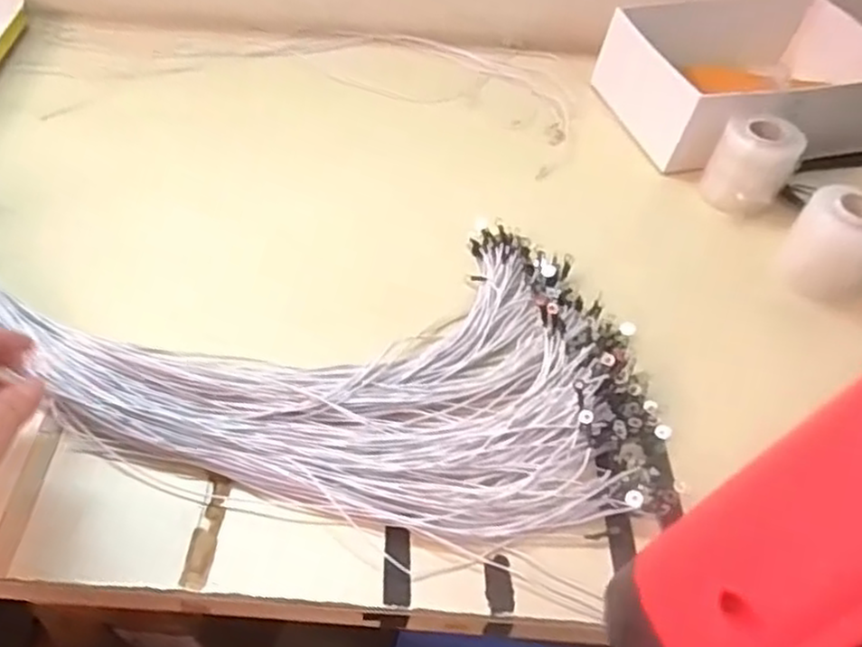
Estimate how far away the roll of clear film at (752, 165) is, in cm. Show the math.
Edges: (776, 116), (726, 212)
Physical size ≈ 9.0 cm
Apparent size = √((776 − 726)² + (212 − 116)²) = 108 px
Focal length ≈ 700 px
Depth = focal length × physical size / apparent size = 700 × 9.0 / 108 = 58.3 cm
